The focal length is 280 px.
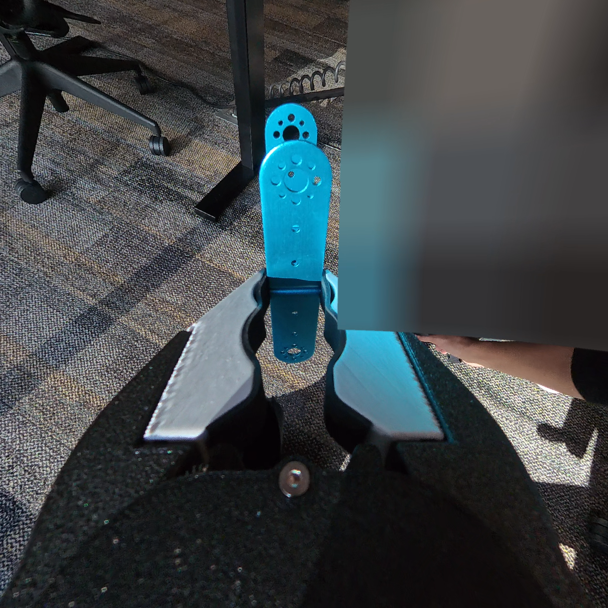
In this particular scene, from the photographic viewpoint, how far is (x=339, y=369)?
8.0cm

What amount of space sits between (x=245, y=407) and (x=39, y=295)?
0.886m

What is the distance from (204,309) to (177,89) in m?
1.023

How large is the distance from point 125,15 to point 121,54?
394 mm

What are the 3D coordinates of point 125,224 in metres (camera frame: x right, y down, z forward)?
(-0.525, -0.233, 0.800)

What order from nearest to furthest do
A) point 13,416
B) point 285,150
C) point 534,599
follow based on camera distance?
1. point 534,599
2. point 285,150
3. point 13,416

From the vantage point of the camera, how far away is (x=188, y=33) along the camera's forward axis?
1.341 metres

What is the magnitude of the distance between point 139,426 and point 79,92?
3.920 feet

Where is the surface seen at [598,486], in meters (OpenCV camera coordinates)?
(0.657, 0.408, 0.642)

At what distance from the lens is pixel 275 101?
1.131 metres

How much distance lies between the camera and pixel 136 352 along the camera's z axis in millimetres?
644

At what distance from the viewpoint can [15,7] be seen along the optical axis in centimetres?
56.2

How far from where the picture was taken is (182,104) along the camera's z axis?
3.553ft

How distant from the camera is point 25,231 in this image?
2.465ft

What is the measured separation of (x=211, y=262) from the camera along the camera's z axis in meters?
0.774

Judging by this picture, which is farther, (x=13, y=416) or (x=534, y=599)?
(x=13, y=416)

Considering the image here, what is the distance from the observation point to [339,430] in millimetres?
76

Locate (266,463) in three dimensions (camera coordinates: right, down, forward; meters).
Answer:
(-0.077, 0.328, 0.576)

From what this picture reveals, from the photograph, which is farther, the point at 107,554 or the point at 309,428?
the point at 309,428

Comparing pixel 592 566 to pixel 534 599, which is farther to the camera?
pixel 592 566

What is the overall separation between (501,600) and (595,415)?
99.9cm

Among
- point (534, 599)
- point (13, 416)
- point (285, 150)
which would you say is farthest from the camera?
point (13, 416)

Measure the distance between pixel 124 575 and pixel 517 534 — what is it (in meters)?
0.064
